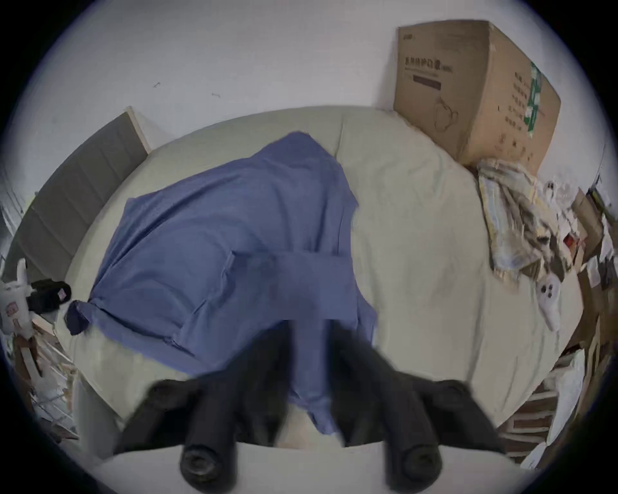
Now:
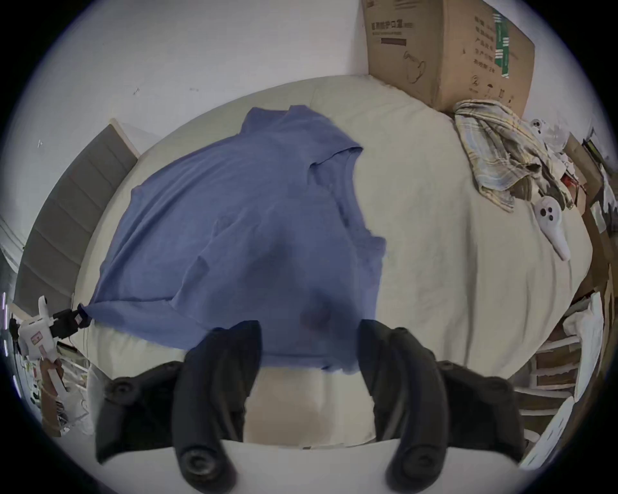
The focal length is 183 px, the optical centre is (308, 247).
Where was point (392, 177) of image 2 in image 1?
[421, 254]
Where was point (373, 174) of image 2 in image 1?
[404, 250]
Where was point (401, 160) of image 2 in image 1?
[429, 234]
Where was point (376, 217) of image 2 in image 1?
[403, 302]
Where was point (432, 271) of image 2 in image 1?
[443, 357]
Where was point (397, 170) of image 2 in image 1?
[425, 246]
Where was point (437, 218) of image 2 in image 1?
[455, 304]
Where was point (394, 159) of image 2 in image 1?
[423, 232]
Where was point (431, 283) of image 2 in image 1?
[440, 368]
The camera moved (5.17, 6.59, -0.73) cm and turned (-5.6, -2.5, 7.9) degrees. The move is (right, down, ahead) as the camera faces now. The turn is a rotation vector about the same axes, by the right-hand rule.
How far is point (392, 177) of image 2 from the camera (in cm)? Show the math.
In image 1: (421, 254)
Lens distortion: too large to triangulate
Estimated depth ≈ 23.3 cm
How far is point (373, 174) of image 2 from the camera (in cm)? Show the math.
In image 1: (404, 250)
Lens distortion: too large to triangulate
Estimated depth ≈ 24.0 cm
